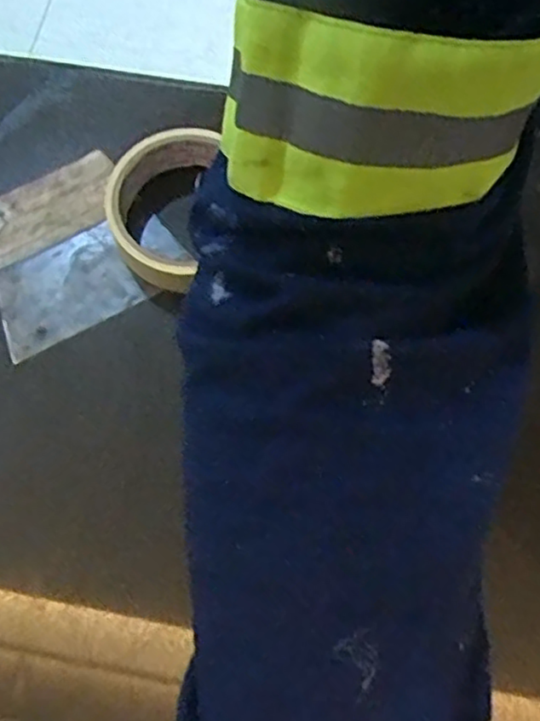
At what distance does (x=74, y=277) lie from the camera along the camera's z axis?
14.66 inches

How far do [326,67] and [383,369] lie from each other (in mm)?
79

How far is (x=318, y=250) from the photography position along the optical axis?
0.190 m

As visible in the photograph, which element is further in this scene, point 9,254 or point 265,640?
point 9,254

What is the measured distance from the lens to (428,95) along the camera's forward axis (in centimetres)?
16.5

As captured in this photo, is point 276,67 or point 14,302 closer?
point 276,67

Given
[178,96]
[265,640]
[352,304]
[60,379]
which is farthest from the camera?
[178,96]

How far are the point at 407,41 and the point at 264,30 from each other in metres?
0.038

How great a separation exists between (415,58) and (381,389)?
0.084 meters

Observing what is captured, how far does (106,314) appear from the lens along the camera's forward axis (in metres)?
0.369

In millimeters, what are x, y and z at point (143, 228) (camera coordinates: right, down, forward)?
(-72, -75, 383)

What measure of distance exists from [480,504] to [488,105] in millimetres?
104

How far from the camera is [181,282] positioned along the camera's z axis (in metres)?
0.359

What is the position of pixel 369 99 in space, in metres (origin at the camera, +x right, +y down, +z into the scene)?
(0.024, -0.064, 0.165)

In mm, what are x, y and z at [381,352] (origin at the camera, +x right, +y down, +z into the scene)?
(31, -2, 186)

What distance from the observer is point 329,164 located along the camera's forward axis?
177 millimetres

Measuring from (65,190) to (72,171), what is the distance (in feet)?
0.040

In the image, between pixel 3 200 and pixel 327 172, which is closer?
pixel 327 172

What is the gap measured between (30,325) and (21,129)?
0.135 metres

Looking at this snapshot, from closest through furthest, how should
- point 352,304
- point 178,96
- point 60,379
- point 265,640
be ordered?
1. point 265,640
2. point 352,304
3. point 60,379
4. point 178,96

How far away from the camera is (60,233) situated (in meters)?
0.384

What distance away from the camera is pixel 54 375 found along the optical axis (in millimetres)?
355

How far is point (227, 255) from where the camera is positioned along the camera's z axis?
0.202 m
